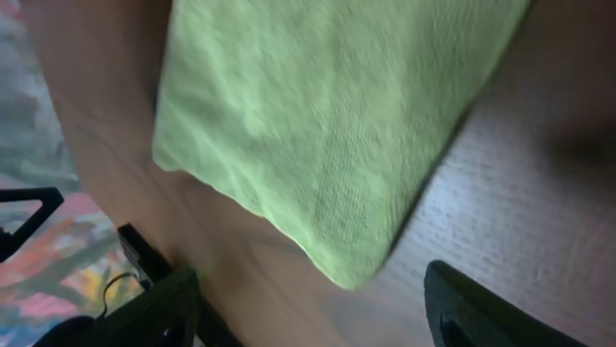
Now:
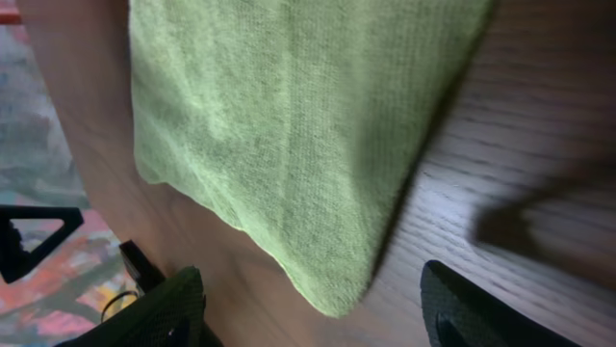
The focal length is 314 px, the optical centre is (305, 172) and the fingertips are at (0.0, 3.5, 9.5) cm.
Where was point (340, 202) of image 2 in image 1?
[369, 194]
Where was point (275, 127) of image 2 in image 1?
[313, 129]
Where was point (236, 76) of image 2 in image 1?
[278, 83]
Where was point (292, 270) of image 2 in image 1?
[314, 251]
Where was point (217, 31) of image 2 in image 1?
[264, 43]
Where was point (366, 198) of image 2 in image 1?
[393, 191]
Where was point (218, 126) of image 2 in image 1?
[254, 123]
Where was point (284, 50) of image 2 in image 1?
[328, 66]
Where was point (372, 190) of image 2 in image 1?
[399, 186]
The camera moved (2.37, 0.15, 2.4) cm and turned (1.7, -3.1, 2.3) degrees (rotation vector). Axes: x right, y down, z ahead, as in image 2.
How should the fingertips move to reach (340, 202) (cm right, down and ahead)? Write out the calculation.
Same point in image 1: (369, 194)
Lens distortion: small
Corrected for the turn = (369, 194) rotated by (-1.7, 3.1, -2.3) degrees = (388, 201)
Disparity in x = 388 - 340 = 48 px
Pixels from centre = 388 - 305 = 83 px
Depth = (focal length · move right - pixels from centre · move ahead) / disparity = (314 · 2.37 - 83 · 2.4) / 48 = (744.18 - 199.2) / 48 = 544.98 / 48 = 11.4 cm
Right of the camera = (x - centre x) · depth / focal length = (340 - 305) · 11.4 / 314 = 1.3 cm
Down from the camera = (y - centre y) · depth / focal length = (202 - 172) · 11.4 / 314 = 1.1 cm
Offset = (right, down, depth) - fingertips = (1.3, 1.1, 11.4) - (0.0, 3.5, 9.5) = (1.3, -2.4, 1.9) cm
Would closing now pinch that exact spot? no
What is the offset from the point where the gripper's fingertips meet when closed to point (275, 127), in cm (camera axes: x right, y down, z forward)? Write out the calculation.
Same point in image 1: (313, 129)
Lens distortion: small
Corrected for the turn = (313, 129) rotated by (-1.7, 3.1, -2.3) degrees = (328, 138)
Disparity in x = 328 - 275 = 53 px
Pixels from centre = 328 - 305 = 23 px
Depth = (focal length · move right - pixels from centre · move ahead) / disparity = (314 · 2.37 - 23 · 2.4) / 53 = (744.18 - 55.2) / 53 = 688.98 / 53 = 13.0 cm
Right of the camera = (x - centre x) · depth / focal length = (275 - 305) · 13.0 / 314 = -1.2 cm
Down from the camera = (y - centre y) · depth / focal length = (127 - 172) · 13.0 / 314 = -1.9 cm
Offset = (right, down, depth) - fingertips = (-1.2, -1.9, 13.0) - (0.0, 3.5, 9.5) = (-1.2, -5.4, 3.5) cm
Would closing now pinch that exact spot? no
